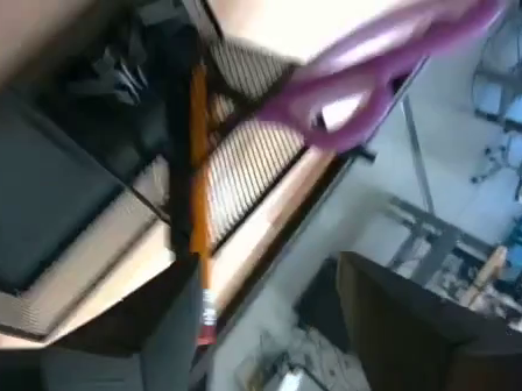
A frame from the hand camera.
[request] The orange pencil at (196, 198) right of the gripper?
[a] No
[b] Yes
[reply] [a]
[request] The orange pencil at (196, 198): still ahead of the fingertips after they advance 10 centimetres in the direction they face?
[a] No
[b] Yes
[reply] [a]
